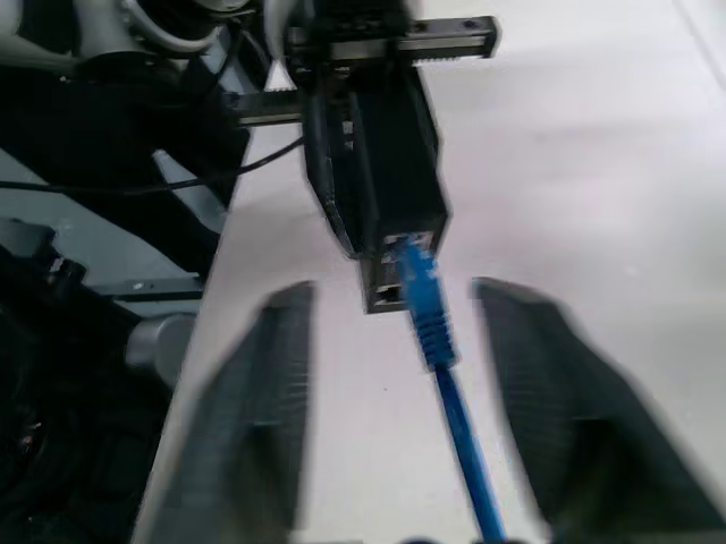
closer: the spot at (495, 340) or the spot at (115, 357) = the spot at (495, 340)
closer: the spot at (263, 325) or the spot at (36, 65) = the spot at (263, 325)
closer: the spot at (352, 220) or the spot at (57, 461) = the spot at (352, 220)
viewer distance to the spot at (420, 41) = 150 mm
range the spot at (36, 65) to the spot at (263, 325) = 269 mm
true distance the spot at (115, 357) to the spot at (57, 461) = 134 mm
3D distance between the spot at (495, 340) and the spot at (352, 220) = 51 mm
